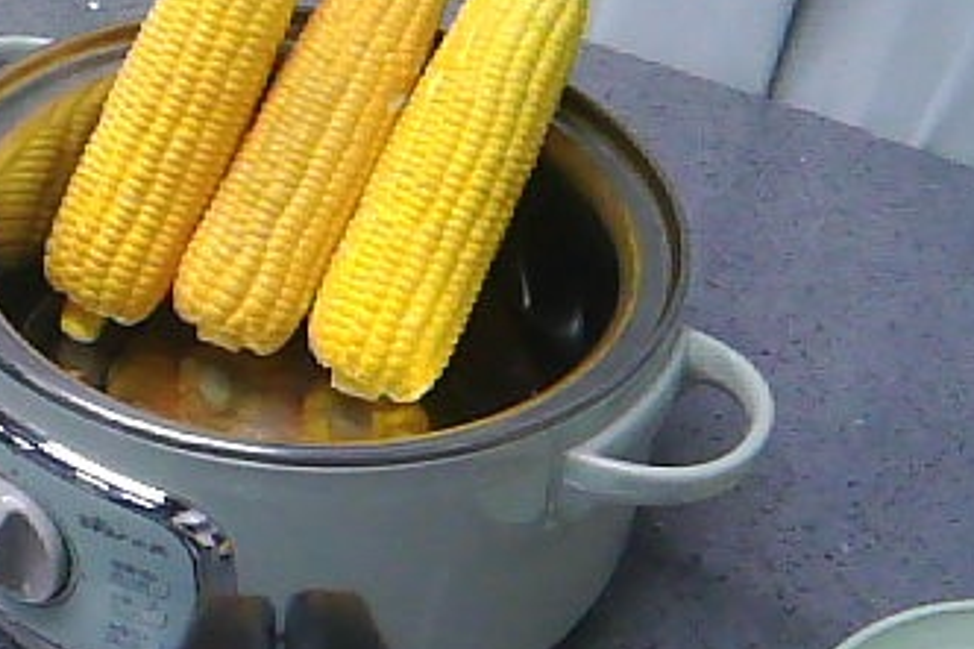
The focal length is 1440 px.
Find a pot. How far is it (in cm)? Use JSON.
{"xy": [104, 486], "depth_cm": 37.4}
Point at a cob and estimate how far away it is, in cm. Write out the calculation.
Position in the image: (189, 83)
Opposite edges: (132, 44), (256, 104)
Apparent span = sqrt((256 - 132)^2 + (104 - 44)^2) = 138 px
True span ≈ 4.7 cm
Depth = focal length * true span / apparent span = 1440 * 4.7 / 138 = 49.0 cm
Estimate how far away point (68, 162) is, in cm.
50.8
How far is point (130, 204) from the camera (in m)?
0.488
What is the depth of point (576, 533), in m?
0.415
